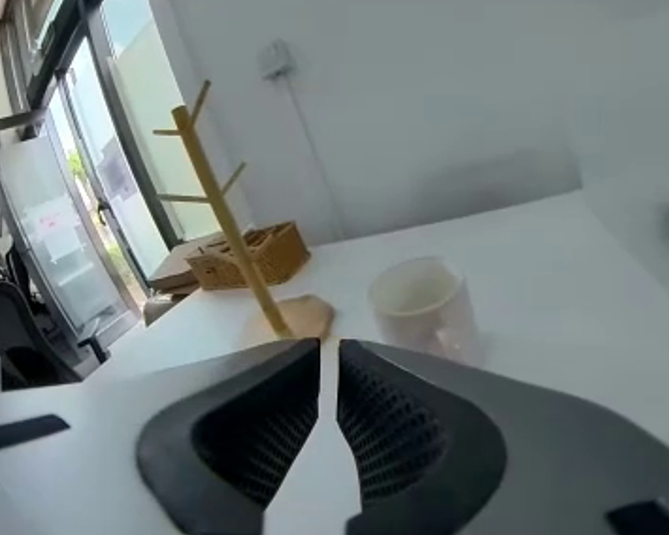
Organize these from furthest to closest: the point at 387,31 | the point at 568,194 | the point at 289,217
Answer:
the point at 289,217 > the point at 387,31 > the point at 568,194

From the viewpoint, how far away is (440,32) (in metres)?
0.459

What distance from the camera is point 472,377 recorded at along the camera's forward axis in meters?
0.081

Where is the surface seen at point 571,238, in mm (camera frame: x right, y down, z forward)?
(317, -25, 317)

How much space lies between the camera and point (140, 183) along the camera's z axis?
148.6cm

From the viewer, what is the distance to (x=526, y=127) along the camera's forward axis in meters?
0.497

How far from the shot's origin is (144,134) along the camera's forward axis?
137.1cm

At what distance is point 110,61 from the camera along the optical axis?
1.168 metres

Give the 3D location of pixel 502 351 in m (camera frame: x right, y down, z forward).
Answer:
(0.152, 0.082, 0.243)

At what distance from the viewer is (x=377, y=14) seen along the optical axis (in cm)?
47.8

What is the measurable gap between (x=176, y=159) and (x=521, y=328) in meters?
1.651

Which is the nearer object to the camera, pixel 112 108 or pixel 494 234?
pixel 494 234

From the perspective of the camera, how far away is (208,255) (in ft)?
2.086

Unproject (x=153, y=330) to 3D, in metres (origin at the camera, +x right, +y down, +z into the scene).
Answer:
(-0.413, 0.160, 0.601)

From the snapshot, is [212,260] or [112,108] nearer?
[212,260]

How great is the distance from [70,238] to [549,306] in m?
3.370

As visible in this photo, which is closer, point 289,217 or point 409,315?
point 409,315

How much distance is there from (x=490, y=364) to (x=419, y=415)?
0.209 meters

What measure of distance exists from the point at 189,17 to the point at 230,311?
2.941 feet

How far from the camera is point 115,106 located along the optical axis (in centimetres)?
127.9

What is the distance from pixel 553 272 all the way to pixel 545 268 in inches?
0.48

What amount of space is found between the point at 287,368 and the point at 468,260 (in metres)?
0.360

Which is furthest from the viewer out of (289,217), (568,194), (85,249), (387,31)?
(85,249)
